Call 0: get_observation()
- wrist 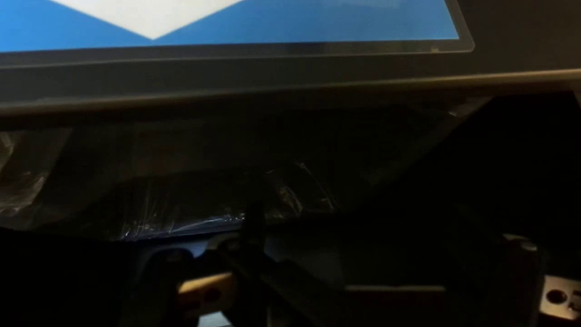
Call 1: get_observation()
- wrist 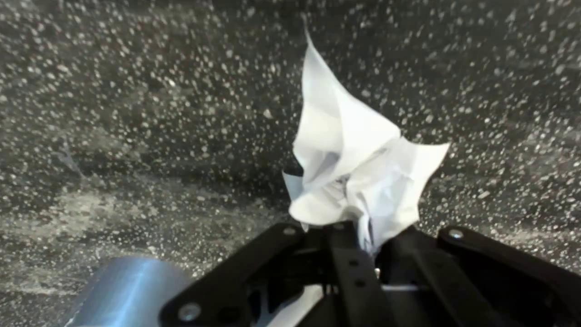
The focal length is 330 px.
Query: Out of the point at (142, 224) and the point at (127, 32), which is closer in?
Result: The point at (127, 32).
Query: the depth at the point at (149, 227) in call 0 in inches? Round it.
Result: Roughly 20 in.
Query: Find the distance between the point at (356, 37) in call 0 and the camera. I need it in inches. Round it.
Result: Roughly 6 in.
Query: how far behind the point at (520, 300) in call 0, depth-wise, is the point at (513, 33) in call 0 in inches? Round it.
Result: Roughly 3 in.
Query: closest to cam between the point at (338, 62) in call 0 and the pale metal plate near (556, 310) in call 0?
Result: The pale metal plate near (556, 310) in call 0.
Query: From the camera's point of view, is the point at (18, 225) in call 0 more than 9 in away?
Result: Yes.
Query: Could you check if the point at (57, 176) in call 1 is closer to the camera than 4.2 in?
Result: No.
